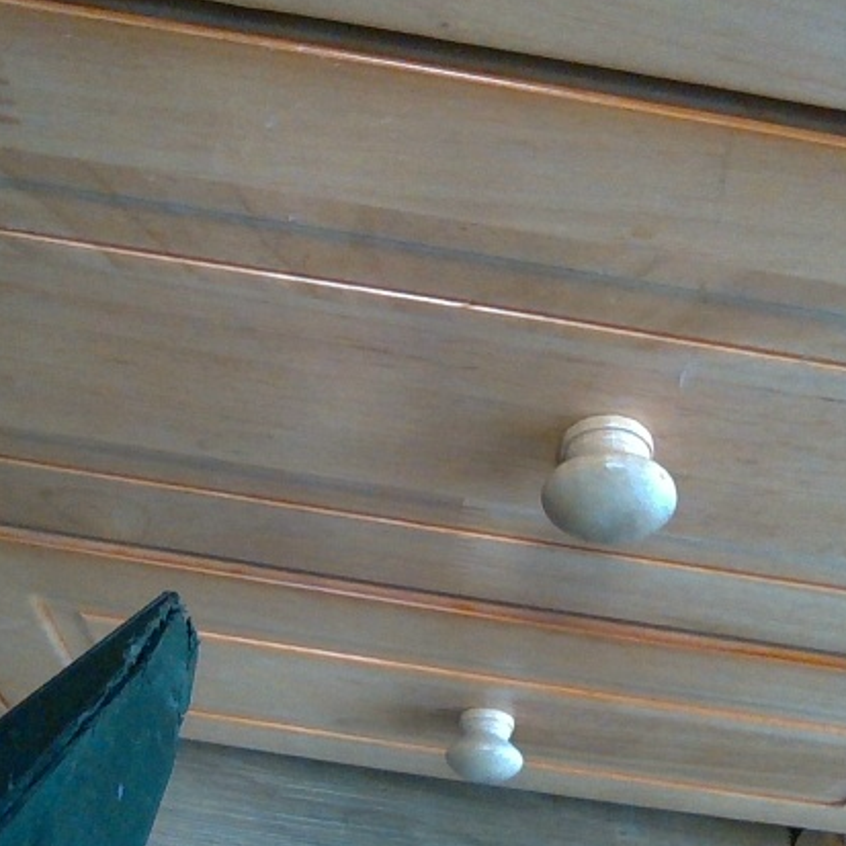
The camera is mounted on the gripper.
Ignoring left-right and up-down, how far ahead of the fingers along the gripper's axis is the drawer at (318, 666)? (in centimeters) About 11.0 centimeters, forward only.
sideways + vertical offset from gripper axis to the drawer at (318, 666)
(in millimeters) You'd move 47 millimeters left and 125 millimeters down.
